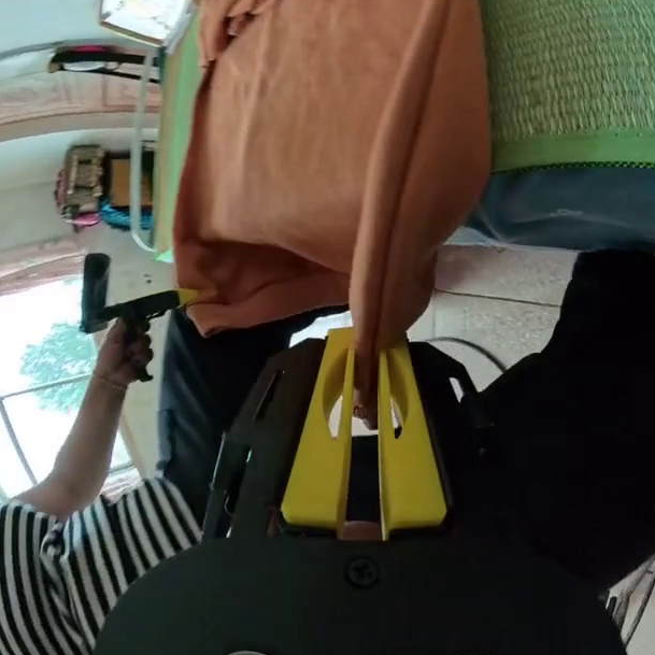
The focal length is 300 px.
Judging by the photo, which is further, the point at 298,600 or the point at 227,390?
the point at 227,390

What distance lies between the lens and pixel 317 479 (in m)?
0.07

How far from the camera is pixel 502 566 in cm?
3.9

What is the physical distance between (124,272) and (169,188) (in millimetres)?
2600

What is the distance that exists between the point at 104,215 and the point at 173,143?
2.06 m

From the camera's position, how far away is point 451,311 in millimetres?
782

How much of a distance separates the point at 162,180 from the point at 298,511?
111.4 cm

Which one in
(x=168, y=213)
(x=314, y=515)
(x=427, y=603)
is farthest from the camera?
(x=168, y=213)

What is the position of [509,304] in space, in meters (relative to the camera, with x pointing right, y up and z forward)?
(0.435, 0.058, 0.642)

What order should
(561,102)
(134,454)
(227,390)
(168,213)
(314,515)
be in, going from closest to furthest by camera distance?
(314,515)
(561,102)
(227,390)
(168,213)
(134,454)

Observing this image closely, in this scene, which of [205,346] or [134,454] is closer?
[205,346]

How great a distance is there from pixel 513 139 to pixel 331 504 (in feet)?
0.51

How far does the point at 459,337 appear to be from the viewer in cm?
77.1

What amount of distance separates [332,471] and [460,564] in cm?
3.6

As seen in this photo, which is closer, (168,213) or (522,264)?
(522,264)

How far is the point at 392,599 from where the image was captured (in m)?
0.04

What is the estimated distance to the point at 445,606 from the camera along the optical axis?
1.38 inches

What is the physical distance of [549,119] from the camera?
8.7 centimetres

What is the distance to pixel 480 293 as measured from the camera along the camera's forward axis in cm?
70.0

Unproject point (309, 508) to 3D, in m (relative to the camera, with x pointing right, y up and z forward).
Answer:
(-0.005, -0.040, 0.060)

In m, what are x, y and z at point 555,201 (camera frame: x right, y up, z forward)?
(0.124, 0.072, 0.129)

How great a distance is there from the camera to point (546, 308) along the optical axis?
566mm

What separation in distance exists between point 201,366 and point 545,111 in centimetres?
46.1
